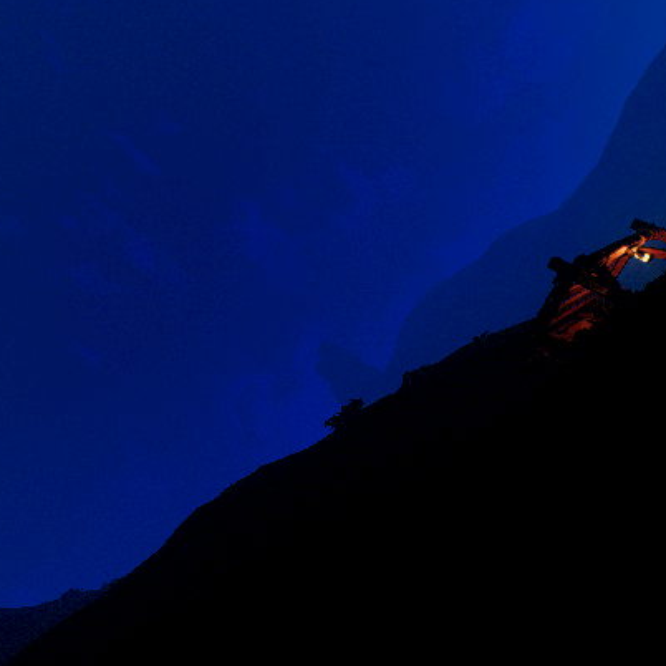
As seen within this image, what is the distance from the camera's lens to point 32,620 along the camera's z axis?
93.2ft

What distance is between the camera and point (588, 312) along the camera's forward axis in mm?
16098

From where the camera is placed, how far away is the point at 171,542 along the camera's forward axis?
11.5 meters

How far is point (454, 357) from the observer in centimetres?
1923

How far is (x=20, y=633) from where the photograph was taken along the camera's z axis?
26.7 metres

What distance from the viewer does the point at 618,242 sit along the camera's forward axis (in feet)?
47.2
